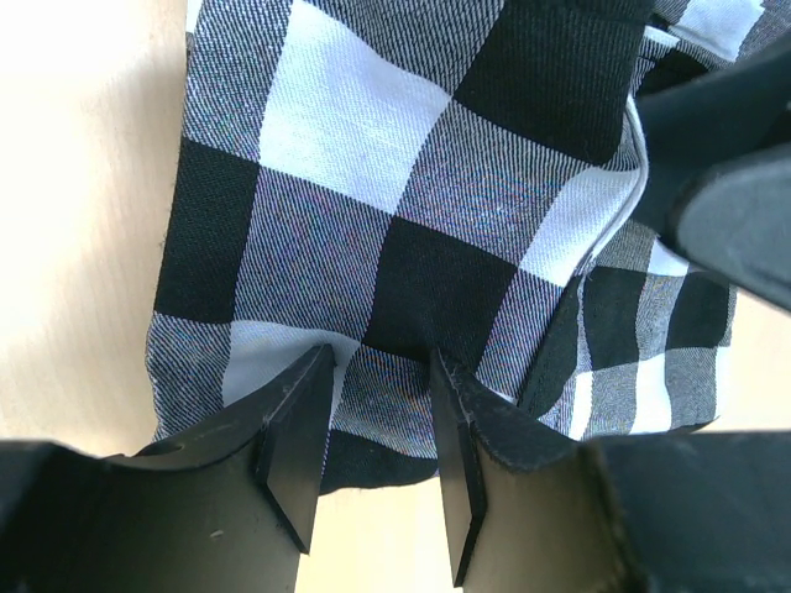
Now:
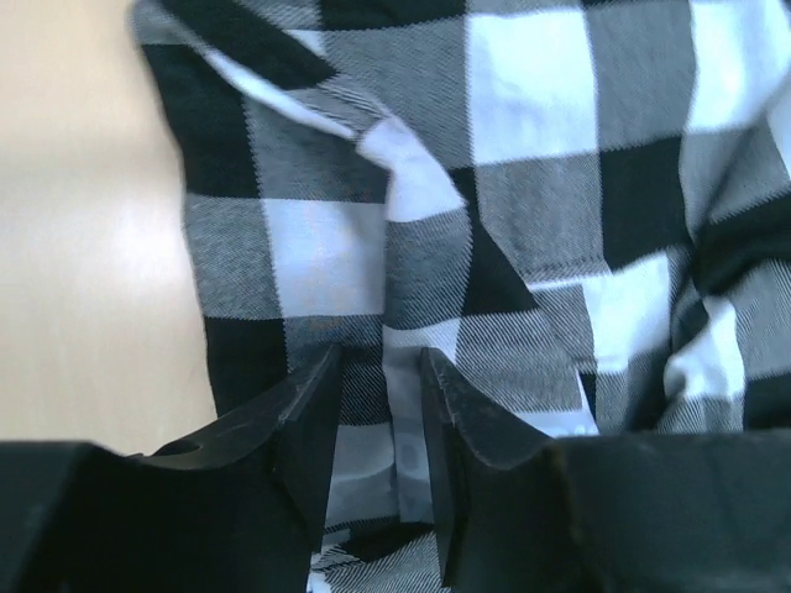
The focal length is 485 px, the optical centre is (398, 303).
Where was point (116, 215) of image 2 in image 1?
out of view
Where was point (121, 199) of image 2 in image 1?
out of view
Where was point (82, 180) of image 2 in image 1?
out of view
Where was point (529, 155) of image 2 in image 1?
out of view
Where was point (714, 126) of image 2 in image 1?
out of view
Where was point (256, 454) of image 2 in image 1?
on the gripper
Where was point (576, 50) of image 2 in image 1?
out of view
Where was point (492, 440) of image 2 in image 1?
on the gripper
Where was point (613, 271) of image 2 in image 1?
out of view
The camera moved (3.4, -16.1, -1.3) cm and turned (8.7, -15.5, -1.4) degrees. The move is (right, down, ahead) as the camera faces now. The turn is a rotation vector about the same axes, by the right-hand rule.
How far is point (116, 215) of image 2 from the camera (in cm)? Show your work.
In image 1: out of view, so can't triangulate
Depth ≈ 13.2 cm
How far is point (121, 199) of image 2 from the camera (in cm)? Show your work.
In image 1: out of view, so can't triangulate
Depth ≈ 13.2 cm
